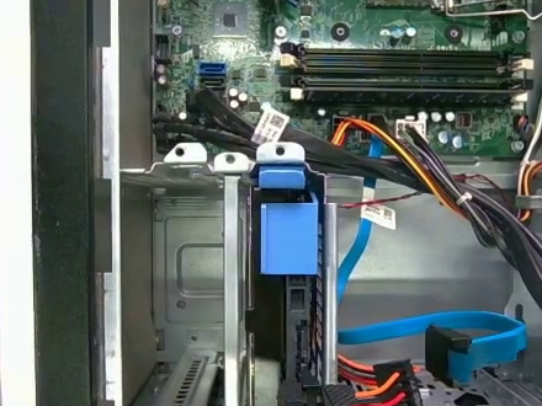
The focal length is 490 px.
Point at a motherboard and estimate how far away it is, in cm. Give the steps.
Position in the image: (313, 19)
Edge pixels: (155, 37), (527, 37)
Apparent size = 527 - 155 = 372 px
Real size ~ 24.4 cm
Distance from the camera = focal length * real size / apparent size = 490 * 24.4 / 372 = 32.1 cm
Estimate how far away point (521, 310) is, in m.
0.286
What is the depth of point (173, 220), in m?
0.331
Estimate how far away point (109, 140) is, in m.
0.166
